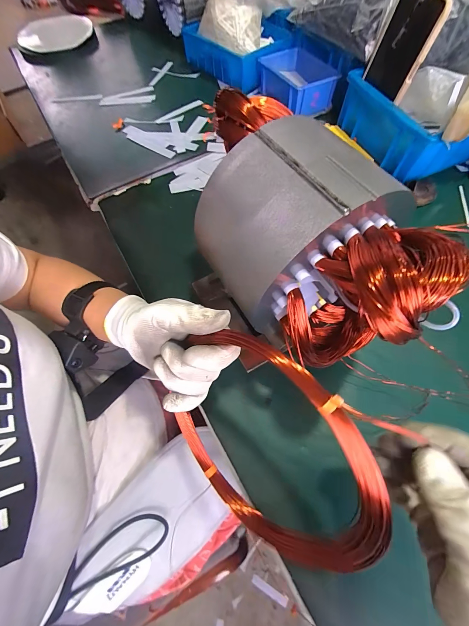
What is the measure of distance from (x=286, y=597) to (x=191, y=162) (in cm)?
116.9

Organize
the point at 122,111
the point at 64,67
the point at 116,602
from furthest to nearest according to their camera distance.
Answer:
the point at 64,67 > the point at 122,111 > the point at 116,602

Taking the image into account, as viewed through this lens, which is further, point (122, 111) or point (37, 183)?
point (37, 183)

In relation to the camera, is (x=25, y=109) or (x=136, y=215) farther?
(x=25, y=109)

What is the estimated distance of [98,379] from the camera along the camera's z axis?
373 millimetres

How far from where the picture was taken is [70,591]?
0.288m

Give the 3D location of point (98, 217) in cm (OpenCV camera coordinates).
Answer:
(-87.1, -61.1, 173.8)

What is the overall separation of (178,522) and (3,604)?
0.718ft

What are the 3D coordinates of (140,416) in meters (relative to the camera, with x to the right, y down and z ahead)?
(-0.124, 0.136, 0.357)

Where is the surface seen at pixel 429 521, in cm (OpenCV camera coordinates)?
(13.5, 14.3, 18.7)

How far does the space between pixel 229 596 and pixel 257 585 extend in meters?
0.087

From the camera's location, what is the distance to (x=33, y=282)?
34.4 cm

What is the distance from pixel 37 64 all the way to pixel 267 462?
104.3 centimetres

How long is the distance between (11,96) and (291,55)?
203.7cm

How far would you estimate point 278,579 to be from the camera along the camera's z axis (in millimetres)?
809

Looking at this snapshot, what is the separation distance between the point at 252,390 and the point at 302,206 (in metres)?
0.212

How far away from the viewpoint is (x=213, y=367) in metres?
0.210

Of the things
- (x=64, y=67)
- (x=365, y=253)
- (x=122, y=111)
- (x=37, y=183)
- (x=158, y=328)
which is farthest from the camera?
(x=37, y=183)

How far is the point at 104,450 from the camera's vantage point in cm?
31.8

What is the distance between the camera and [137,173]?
0.463 meters

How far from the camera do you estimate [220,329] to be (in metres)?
0.204

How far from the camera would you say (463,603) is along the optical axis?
0.137 meters

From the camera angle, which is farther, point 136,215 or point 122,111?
point 122,111
